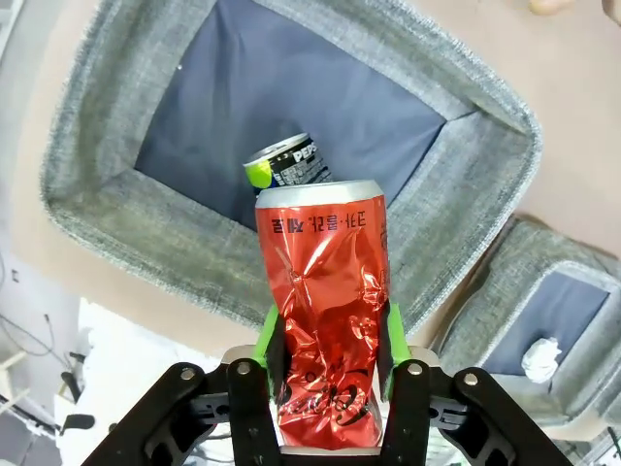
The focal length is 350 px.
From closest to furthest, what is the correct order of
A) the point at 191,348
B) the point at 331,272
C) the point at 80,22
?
1. the point at 331,272
2. the point at 80,22
3. the point at 191,348

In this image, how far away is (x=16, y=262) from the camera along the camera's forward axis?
259 mm

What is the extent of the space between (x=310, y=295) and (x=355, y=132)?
0.638ft

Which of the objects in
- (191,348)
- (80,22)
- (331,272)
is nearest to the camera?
(331,272)

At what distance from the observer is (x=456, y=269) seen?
24.0 centimetres

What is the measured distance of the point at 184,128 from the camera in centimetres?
25.9

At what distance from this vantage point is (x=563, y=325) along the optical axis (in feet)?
1.323

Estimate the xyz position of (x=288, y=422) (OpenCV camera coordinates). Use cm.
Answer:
(-0.8, 7.7, 13.5)

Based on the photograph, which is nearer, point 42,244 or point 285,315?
point 285,315

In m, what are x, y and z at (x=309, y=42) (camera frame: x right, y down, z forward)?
(0.001, -0.158, 0.251)

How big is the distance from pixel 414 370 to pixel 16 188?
1.114ft

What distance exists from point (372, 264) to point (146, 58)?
0.234m

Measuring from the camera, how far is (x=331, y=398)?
0.440ft

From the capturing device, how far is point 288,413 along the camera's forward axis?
0.135 m

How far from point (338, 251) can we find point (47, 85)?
0.931ft

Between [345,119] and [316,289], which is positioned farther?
[345,119]

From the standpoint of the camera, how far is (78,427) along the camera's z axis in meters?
0.342

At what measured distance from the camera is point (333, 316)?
0.131 meters

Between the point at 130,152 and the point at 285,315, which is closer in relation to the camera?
the point at 285,315

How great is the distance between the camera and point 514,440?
0.239 ft

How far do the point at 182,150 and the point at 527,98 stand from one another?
13.79 inches

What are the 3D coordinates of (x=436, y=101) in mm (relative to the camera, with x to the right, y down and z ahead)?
(110, -119, 273)

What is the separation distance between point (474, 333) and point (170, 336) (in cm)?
29.0
